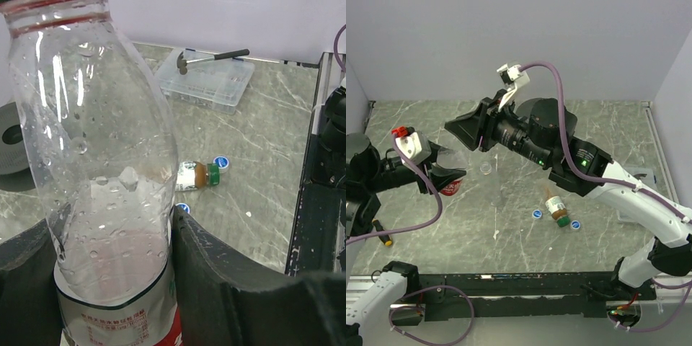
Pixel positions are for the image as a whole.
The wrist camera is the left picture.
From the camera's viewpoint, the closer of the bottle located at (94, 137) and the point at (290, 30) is the bottle located at (94, 137).
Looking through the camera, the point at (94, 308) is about 9.2 cm away.
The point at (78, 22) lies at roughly 7.3 cm from the camera.
